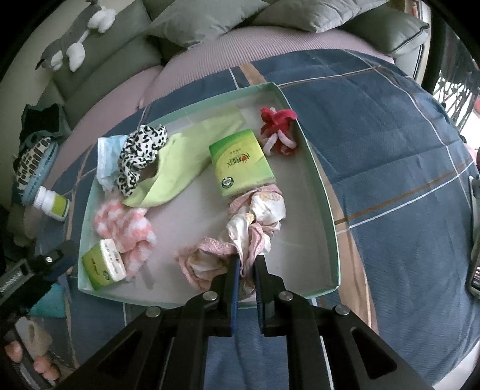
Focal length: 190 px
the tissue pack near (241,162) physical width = 4.7 centimeters.
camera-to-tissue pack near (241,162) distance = 15.5 centimeters.
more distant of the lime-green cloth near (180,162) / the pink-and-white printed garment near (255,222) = The lime-green cloth.
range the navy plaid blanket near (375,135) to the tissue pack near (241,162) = 14.8 centimeters.
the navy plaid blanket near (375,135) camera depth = 14.8 centimeters.
